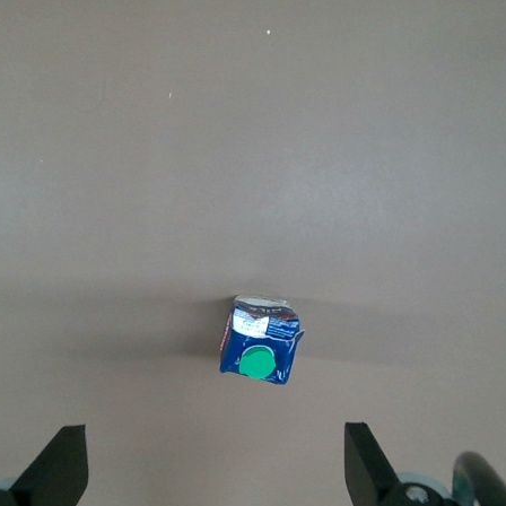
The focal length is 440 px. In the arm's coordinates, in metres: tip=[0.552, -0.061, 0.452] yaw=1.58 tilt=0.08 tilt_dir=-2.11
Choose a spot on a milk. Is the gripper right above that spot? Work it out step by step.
Milk: at (263, 343)
Where the gripper would land: (249, 314)
Offset right in the image ≈ 0.013 m
Offset up in the image ≈ -0.029 m
Image right, in the arm's axes = (cos(yaw), sin(yaw)) = (cos(1.58), sin(1.58)) = (-0.009, 1.000)
Image up, in the arm's axes = (-sin(yaw), cos(yaw)) = (-1.000, -0.009)
Move = offset right * image right + offset up * image up = 0.013 * (-0.009, 1.000) + (-0.029) * (-1.000, -0.009) = (0.029, 0.013) m
New position = tip + move = (0.552, -0.061) + (0.029, 0.013) = (0.581, -0.048) m
Length of the move = sqrt(0.029^2 + 0.013^2) = 0.032 m
Lined up (within 0.02 m)? 0.032 >= 0.02, so no
